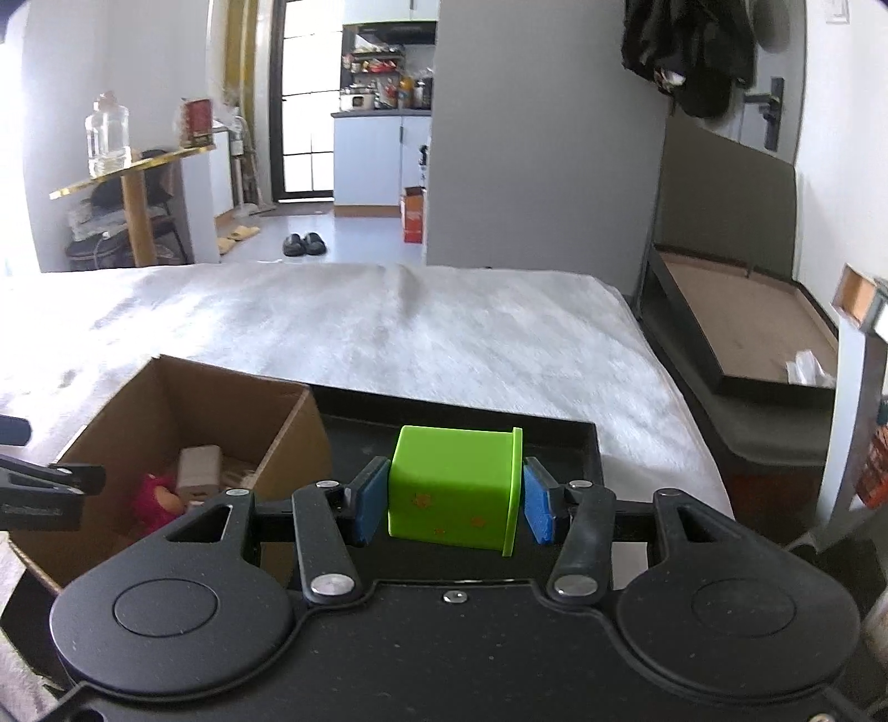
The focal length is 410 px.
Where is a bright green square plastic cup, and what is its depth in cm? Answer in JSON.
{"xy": [454, 482], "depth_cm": 12.2}
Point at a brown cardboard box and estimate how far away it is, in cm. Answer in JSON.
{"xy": [177, 404], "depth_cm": 27.9}
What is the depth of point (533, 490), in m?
0.111
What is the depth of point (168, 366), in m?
0.262
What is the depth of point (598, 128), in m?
1.282
